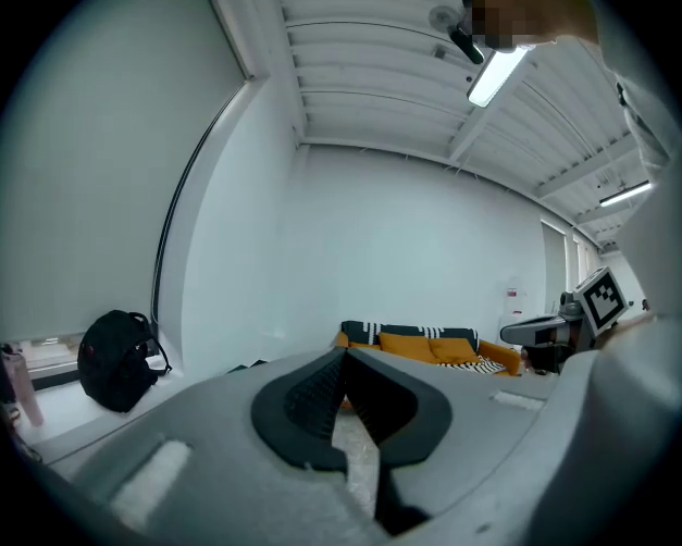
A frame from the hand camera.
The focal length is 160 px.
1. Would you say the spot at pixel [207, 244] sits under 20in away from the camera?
No.
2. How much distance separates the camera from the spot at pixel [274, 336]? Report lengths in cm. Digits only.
157.8
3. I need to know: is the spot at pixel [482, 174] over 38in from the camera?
Yes.
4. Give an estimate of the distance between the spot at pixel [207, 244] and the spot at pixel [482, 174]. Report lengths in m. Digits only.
3.032
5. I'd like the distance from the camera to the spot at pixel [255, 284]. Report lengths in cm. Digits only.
134.7
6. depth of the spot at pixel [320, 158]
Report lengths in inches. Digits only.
70.0
